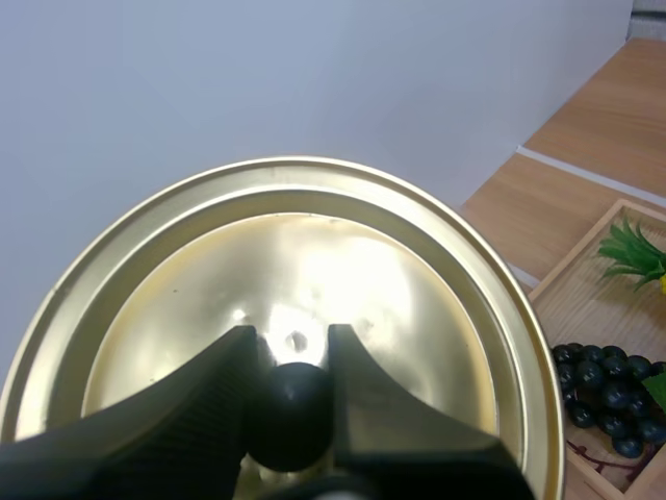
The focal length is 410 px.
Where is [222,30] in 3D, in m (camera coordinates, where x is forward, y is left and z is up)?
(0.247, 0.073, 0.134)

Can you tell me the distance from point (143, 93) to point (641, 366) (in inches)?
16.29

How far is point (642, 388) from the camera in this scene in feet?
1.029

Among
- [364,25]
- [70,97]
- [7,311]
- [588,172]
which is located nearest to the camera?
[70,97]

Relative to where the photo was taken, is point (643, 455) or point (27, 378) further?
point (643, 455)

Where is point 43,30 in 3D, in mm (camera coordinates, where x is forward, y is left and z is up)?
(195, 144, 106)

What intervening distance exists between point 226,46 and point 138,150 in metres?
0.085

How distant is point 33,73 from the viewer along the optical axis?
200 mm

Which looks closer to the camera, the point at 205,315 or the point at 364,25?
the point at 205,315

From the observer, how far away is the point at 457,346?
5.69 inches

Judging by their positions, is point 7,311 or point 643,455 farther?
point 643,455

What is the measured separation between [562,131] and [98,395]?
1.987 feet

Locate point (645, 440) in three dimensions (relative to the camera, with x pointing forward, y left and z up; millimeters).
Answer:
(307, -233, -146)

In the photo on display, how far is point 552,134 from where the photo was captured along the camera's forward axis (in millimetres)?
555

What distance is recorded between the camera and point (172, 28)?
0.229 metres

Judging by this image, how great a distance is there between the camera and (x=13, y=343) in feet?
0.860

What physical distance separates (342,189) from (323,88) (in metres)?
0.198

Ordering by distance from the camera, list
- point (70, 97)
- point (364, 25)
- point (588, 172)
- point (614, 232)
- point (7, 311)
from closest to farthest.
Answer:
point (70, 97)
point (7, 311)
point (364, 25)
point (614, 232)
point (588, 172)

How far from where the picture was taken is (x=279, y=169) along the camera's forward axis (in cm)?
15.0

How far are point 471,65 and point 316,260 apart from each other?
1.189ft

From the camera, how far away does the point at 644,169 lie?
1.561 ft

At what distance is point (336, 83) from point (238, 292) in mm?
232

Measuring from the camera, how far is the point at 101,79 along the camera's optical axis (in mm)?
219
